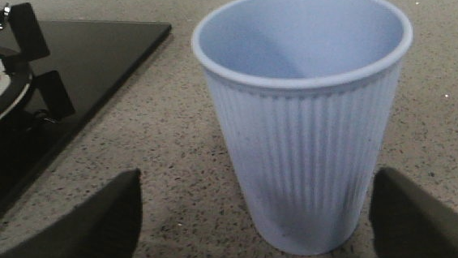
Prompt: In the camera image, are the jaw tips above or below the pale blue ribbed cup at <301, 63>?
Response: Below.

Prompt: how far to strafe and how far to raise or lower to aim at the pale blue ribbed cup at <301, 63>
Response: 21 mm right, 13 mm up.

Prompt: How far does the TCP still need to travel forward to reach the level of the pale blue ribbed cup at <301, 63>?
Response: 93 mm.

